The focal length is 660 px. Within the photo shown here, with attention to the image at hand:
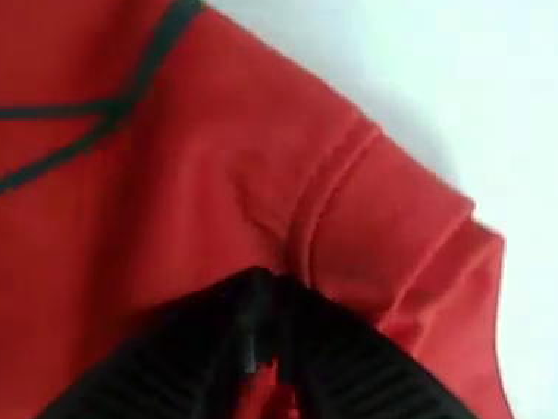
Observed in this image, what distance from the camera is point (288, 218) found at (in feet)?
0.389

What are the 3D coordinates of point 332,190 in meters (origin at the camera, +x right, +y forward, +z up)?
(0.009, 0.114, 0.003)

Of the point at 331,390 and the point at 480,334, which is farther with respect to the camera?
the point at 480,334

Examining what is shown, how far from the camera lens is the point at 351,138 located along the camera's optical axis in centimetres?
11.2

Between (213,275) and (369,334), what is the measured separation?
31 mm

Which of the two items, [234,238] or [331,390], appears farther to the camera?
[234,238]

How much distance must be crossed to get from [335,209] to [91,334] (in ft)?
0.166

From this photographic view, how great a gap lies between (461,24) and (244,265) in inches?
2.32

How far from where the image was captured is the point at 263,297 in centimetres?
12.3

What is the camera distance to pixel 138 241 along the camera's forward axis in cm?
11.9

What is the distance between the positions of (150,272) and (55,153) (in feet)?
0.087

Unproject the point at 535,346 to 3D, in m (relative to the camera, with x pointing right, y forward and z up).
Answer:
(0.051, 0.130, -0.027)

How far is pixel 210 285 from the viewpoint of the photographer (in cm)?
12.4

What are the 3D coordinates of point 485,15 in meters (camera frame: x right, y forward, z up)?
(0.036, 0.115, 0.034)

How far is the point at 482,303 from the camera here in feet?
0.403

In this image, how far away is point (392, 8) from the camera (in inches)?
4.52

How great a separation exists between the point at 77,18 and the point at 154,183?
30 millimetres

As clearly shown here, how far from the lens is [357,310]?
0.120 meters

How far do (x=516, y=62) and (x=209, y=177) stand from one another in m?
0.059

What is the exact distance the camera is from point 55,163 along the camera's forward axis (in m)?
0.118
